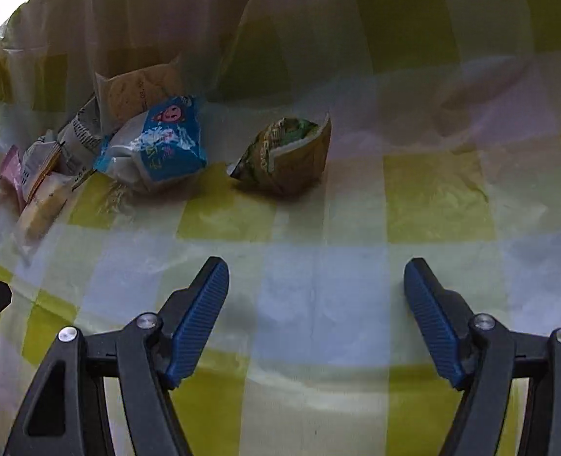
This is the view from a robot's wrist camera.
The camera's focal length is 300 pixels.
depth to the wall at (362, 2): 133 millimeters
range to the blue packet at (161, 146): 157 millimeters
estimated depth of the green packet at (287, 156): 138 millimeters
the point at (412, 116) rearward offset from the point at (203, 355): 31 millimeters
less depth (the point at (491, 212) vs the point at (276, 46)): The point at (491, 212)
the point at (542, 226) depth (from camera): 107 millimeters
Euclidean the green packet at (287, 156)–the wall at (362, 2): 104 millimeters
